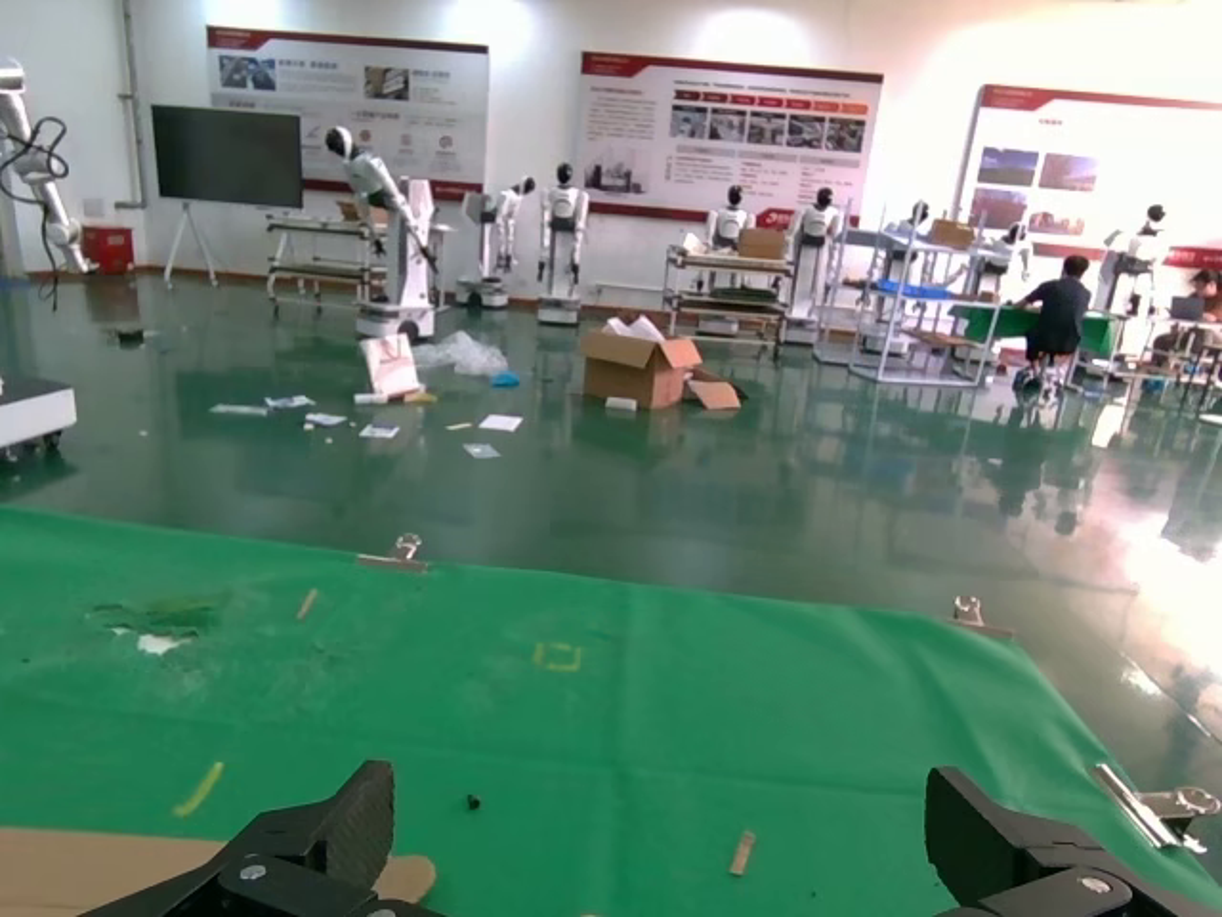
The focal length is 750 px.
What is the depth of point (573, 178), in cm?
694.5
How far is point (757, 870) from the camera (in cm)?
44.0
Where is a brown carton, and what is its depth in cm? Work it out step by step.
Pixel: (625, 367)
Opposite edges: (586, 366), (685, 375)
Size in pixels = √((685 - 586)² + (375 - 366)²) = 99 px
Actual size ≈ 57.4 cm
Depth = focal length · actual size / size in pixels = 750 · 57.4 / 99 = 434.8 cm
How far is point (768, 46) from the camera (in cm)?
643.9
